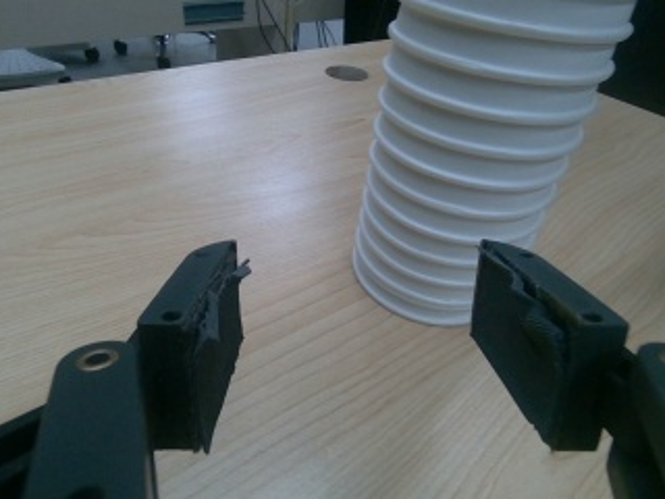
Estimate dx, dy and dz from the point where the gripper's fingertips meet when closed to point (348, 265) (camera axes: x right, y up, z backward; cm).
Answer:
(0.4, -0.7, -15.1)

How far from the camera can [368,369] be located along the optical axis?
209mm

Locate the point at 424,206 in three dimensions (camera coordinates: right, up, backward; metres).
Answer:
(0.039, 0.018, -0.197)

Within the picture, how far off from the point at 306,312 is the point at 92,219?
147 mm

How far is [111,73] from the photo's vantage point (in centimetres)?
189.8

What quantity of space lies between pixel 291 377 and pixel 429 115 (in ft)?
0.408

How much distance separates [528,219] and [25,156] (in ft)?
1.084

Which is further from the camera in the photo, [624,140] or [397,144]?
[624,140]

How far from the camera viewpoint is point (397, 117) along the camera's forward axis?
0.187 m

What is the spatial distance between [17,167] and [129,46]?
7.307ft

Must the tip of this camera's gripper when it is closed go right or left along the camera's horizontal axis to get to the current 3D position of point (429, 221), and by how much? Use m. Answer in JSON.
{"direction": "right", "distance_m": 0.038}

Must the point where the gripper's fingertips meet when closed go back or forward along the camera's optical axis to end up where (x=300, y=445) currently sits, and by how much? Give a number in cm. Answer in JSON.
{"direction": "forward", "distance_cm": 6.5}

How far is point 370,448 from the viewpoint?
18.1 centimetres

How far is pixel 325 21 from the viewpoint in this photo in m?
1.776

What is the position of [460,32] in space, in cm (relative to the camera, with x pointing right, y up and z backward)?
(4.3, 7.3, -15.4)

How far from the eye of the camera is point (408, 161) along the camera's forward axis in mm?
188

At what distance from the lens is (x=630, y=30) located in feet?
0.534

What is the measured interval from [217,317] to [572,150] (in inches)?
6.52

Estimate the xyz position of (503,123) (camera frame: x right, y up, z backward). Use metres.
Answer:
(0.062, 0.046, -0.166)

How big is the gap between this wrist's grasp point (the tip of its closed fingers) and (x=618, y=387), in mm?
60

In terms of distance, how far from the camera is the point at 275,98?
0.433 metres

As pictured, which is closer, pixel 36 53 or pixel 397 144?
pixel 397 144

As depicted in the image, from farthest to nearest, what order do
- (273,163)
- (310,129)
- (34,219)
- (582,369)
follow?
(310,129) → (273,163) → (34,219) → (582,369)

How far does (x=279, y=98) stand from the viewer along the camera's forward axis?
17.07 inches

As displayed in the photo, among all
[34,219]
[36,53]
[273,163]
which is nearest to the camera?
[34,219]

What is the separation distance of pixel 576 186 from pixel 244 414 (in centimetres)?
31.3
